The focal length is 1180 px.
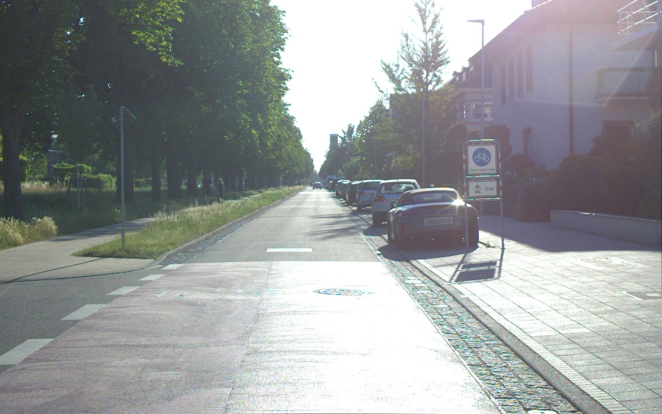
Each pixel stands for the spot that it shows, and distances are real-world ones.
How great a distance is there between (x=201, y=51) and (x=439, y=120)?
75.0 ft

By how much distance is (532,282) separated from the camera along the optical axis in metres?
16.8

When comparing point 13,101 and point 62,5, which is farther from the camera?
point 13,101

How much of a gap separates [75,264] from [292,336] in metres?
11.5

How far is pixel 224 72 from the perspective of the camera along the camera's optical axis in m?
56.4

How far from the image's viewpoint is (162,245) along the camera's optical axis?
26999 mm

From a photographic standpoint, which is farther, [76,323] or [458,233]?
[458,233]

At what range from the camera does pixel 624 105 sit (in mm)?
47266

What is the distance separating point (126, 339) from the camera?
1147cm

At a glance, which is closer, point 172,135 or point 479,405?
point 479,405

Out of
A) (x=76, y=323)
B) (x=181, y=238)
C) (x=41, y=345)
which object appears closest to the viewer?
(x=41, y=345)

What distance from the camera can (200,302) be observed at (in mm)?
14616

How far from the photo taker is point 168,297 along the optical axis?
15.2m

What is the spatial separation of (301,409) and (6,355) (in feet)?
12.5

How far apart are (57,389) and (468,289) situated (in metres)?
8.63

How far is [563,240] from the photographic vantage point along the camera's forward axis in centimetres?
2559

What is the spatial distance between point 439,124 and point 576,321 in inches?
2460

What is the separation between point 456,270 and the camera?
20.0 m

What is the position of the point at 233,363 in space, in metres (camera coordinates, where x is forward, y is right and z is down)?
(9.92, -0.80, 1.34)

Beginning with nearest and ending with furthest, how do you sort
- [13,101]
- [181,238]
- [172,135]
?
[181,238] → [13,101] → [172,135]

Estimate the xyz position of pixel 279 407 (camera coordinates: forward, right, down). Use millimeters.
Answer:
(8159, -340, 1401)

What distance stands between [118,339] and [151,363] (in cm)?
148

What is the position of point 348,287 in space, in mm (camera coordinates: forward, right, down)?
(16781, 285, 1195)
